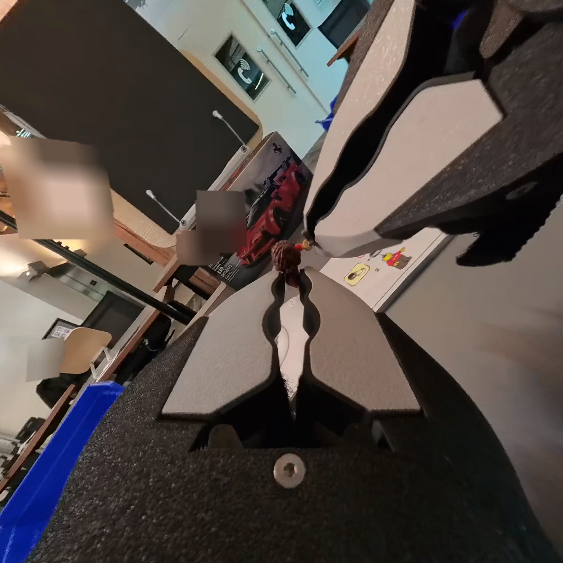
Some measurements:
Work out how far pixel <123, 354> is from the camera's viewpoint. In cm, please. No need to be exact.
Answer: 165 cm or so.
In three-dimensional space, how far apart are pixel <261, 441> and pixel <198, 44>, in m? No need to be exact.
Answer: Straight line: 5.31 m.
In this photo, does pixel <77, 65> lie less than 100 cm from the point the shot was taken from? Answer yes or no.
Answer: yes
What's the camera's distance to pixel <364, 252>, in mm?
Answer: Its depth is about 110 mm.
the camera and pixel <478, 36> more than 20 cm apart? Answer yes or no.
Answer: no
